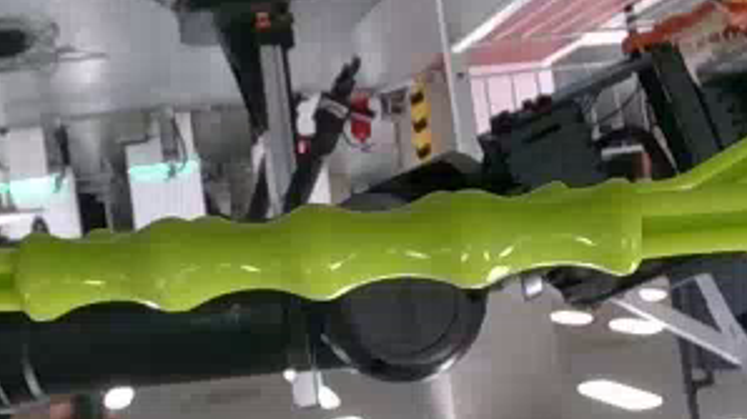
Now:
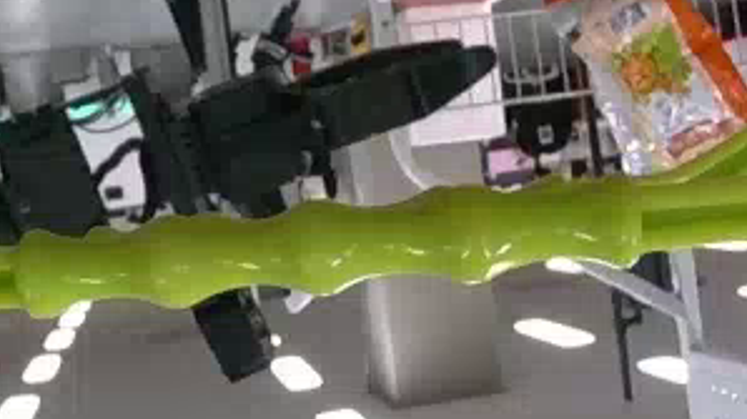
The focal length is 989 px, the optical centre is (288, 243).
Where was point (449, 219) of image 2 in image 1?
moved
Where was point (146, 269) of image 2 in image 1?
moved
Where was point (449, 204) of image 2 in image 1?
moved
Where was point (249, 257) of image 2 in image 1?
moved
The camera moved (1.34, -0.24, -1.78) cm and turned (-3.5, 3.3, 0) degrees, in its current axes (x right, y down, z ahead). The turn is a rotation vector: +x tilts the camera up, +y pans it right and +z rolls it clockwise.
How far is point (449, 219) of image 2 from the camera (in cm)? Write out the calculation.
Match in image 1: it moved, so can't triangulate
Depth: about 13.7 cm
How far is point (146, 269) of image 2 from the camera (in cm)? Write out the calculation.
Match in image 1: it moved, so can't triangulate
Depth: about 14.0 cm
